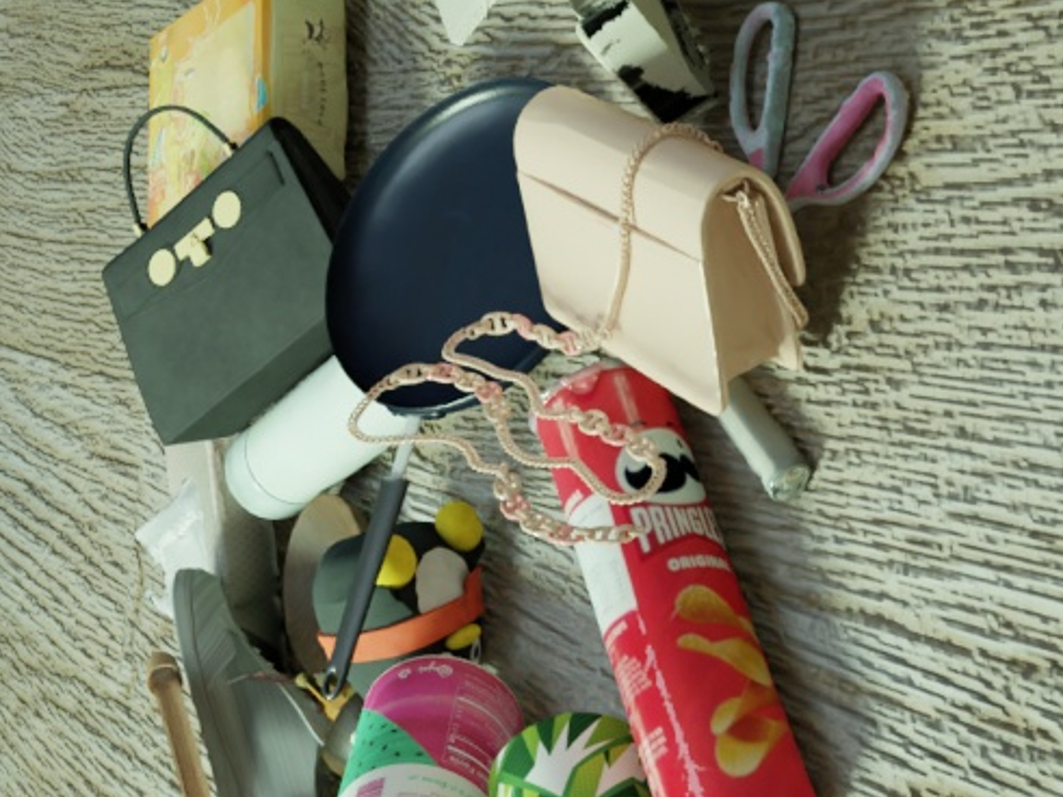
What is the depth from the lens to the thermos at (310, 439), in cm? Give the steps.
Edge pixels: (237, 504), (381, 404)
Actual size across the line of sight ≈ 10.8 cm
Size in pixels = √((381 - 237)² + (504 - 404)²) = 175 px
Focal length ≈ 1990 px
Depth = focal length × actual size / size in pixels = 1990 × 10.8 / 175 = 122.8 cm
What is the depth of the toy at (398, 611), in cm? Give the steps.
Edge pixels: (469, 503), (336, 755)
Actual size across the line of sight ≈ 16.0 cm
Size in pixels = √((469 - 336)² + (755 - 503)²) = 285 px
Depth = focal length × actual size / size in pixels = 1990 × 16.0 / 285 = 111.7 cm
